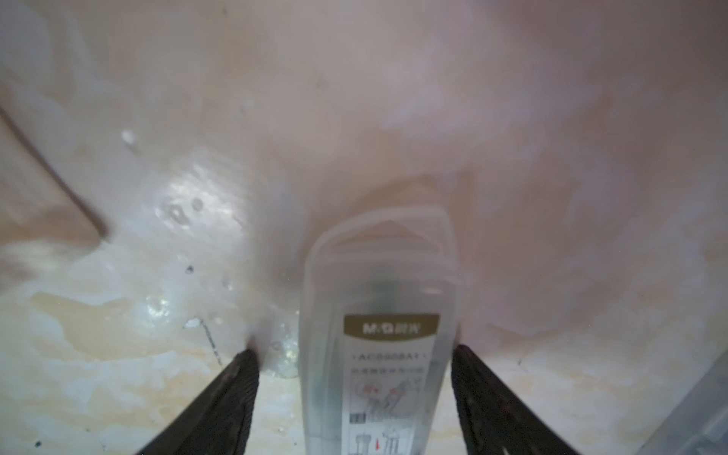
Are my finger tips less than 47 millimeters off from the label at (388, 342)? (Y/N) Y.
